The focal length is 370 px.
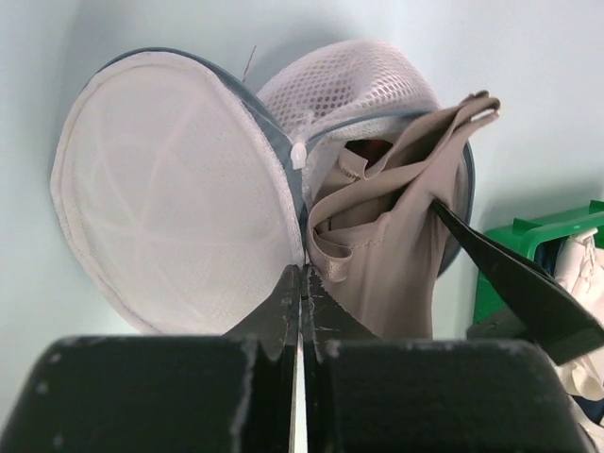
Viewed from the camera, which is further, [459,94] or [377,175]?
[459,94]

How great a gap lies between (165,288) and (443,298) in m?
0.299

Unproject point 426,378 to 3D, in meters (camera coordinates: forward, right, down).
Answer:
(0.032, 0.011, 0.013)

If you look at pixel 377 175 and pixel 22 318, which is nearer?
pixel 377 175

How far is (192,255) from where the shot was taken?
16.9 centimetres

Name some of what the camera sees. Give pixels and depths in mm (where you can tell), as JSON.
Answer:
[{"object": "bag", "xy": [170, 198], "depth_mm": 166}, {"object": "bra", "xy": [396, 226]}]

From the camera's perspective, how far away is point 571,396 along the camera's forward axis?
40.6 centimetres

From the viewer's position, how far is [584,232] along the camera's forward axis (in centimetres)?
38.0

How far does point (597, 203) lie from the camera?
448mm

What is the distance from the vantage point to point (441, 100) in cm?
32.2

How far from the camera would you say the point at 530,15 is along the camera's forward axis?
1.136 ft

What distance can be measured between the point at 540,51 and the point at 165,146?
388mm

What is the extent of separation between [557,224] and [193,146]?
356 millimetres

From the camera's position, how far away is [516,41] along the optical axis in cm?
34.6

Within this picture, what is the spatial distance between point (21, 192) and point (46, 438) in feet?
0.736

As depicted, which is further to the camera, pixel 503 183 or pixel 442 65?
pixel 503 183

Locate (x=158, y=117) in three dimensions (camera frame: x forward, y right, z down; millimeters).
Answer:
(157, -62, -46)

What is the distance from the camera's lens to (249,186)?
146 millimetres
